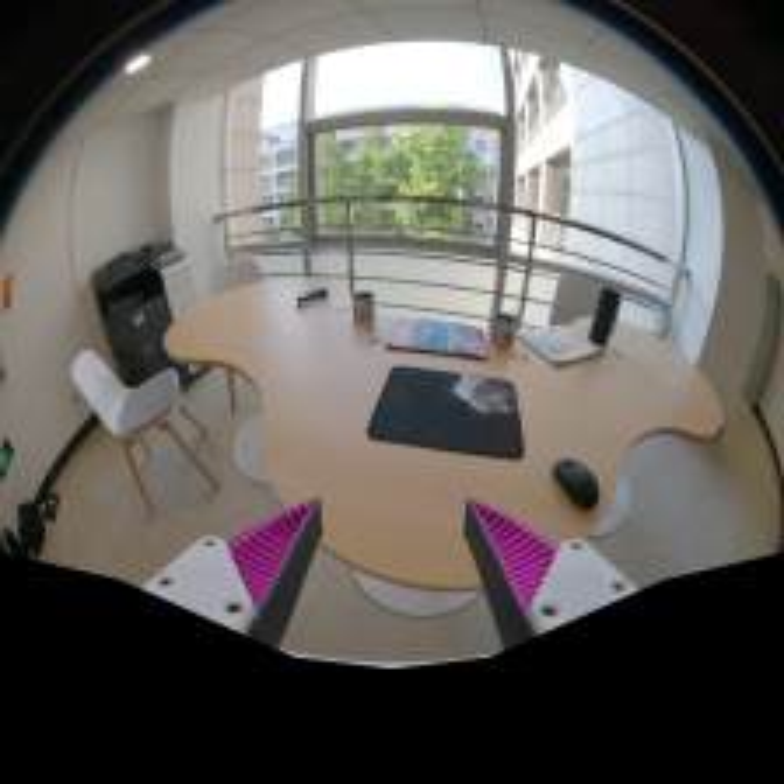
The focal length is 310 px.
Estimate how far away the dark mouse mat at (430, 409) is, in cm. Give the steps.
Real size ≈ 30.6 cm
Endpoints: (375, 402), (521, 421)
Size in pixels = √((521 - 375)² + (421 - 402)²) = 147 px
Depth = focal length · real size / size in pixels = 310 · 30.6 / 147 = 64.5 cm
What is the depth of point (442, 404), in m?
0.633
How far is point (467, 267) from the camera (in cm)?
203.5
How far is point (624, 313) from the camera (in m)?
1.917
